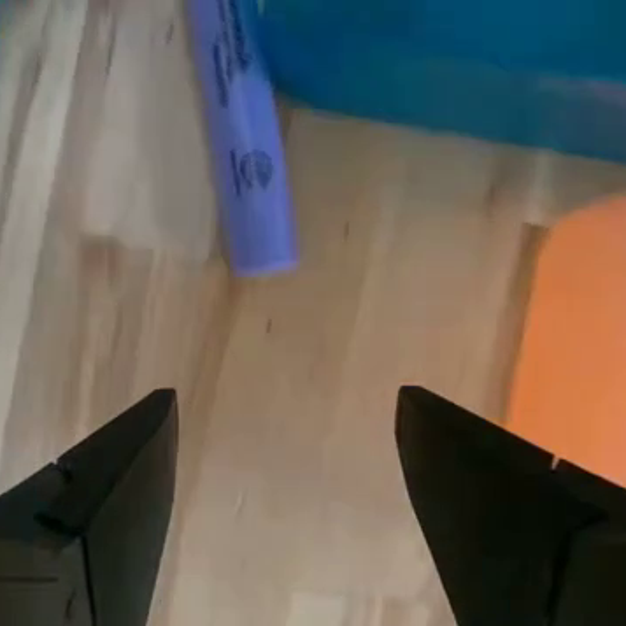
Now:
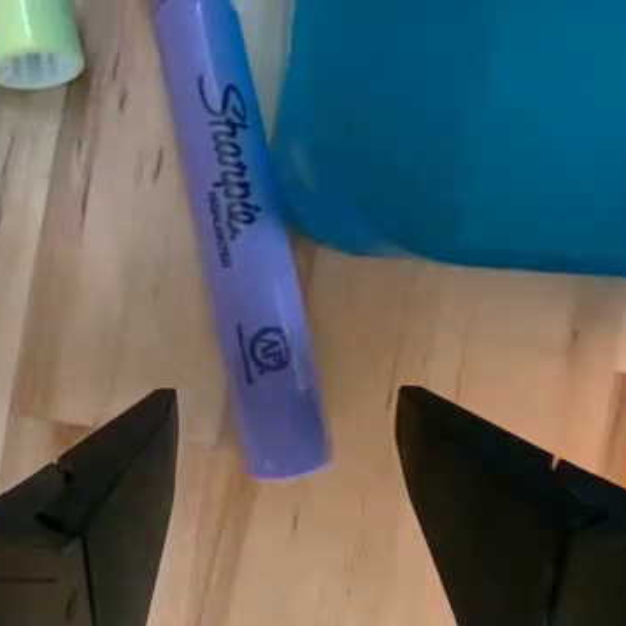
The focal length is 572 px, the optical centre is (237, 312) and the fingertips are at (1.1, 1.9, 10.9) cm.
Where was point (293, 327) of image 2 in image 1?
[274, 157]
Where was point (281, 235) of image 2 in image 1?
[267, 86]
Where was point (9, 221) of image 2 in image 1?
[48, 72]
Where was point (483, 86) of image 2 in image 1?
out of view
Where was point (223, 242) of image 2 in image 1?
[222, 86]
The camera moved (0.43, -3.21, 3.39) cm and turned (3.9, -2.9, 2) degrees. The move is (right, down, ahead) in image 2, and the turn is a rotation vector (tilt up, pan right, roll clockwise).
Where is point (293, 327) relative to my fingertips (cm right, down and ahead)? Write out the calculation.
Match in image 1: (274, 157)
Lens distortion: small
With the camera's turn undone = (274, 157) rotated by (-3.9, 2.9, -2) degrees = (298, 196)
Disparity in y = 196 - 327 = -131 px
Pixels from centre = 196 - 312 = -116 px
Depth = (focal length · move down - pixels from centre · move ahead) / disparity = (572 · (-3.21) - (-116) · 3.39) / (-131) = (-1836.12 - (-393.24)) / (-131) = -1442.88 / (-131) = 11.0 cm
Right of the camera = (x - centre x) · depth / focal length = (293 - 237) · 11.0 / 572 = 1.1 cm
Down from the camera = (y - centre y) · depth / focal length = (327 - 312) · 11.0 / 572 = 0.3 cm
From the fingertips = (right, down, depth) - fingertips = (1.1, 0.3, 11.0) - (1.1, 1.9, 10.9) = (0.0, -1.6, 0.1) cm
Is that point where the fingertips would close? maybe
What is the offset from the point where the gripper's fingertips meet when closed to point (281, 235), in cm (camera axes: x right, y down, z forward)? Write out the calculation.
Match in image 1: (267, 86)
Lens distortion: small
With the camera's turn undone = (267, 86) rotated by (-3.9, 2.9, -2) degrees = (288, 128)
Disparity in y = 128 - 235 = -107 px
Pixels from centre = 128 - 312 = -184 px
Depth = (focal length · move down - pixels from centre · move ahead) / disparity = (572 · (-3.21) - (-184) · 3.39) / (-107) = (-1836.12 - (-623.76)) / (-107) = -1212.36 / (-107) = 11.3 cm
Right of the camera = (x - centre x) · depth / focal length = (281 - 237) · 11.3 / 572 = 0.9 cm
Down from the camera = (y - centre y) · depth / focal length = (235 - 312) · 11.3 / 572 = -1.5 cm
From the fingertips = (right, down, depth) - fingertips = (0.9, -1.5, 11.3) - (1.1, 1.9, 10.9) = (-0.2, -3.4, 0.4) cm
Is that point where the fingertips would close? no
